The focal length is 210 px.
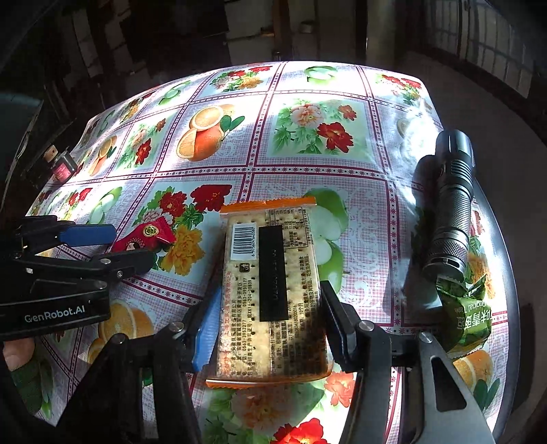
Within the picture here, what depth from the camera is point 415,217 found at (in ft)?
0.466

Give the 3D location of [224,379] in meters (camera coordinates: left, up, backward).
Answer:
(0.021, -0.068, -0.077)

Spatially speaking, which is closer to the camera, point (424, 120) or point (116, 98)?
point (424, 120)

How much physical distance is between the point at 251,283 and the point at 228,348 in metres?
0.037

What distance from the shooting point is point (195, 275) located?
0.468 ft

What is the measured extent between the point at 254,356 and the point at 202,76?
0.416m

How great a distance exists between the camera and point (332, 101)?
199 millimetres

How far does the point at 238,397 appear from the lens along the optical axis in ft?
0.304

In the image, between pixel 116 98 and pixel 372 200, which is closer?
pixel 372 200

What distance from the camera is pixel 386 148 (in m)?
0.172

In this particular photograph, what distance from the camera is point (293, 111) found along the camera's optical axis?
0.651 ft

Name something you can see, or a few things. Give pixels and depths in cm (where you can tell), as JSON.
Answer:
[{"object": "small jar", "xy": [61, 167]}, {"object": "green snack wrapper", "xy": [468, 317]}, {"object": "black flashlight", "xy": [449, 204], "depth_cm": 11.4}]

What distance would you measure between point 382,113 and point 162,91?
38.3cm

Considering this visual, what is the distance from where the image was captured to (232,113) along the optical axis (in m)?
0.216

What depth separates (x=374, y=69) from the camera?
0.235 meters

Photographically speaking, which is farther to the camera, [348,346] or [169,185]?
[169,185]

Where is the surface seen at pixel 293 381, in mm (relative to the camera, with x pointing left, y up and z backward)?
(-10, -69, -78)

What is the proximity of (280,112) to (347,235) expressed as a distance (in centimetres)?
14.9
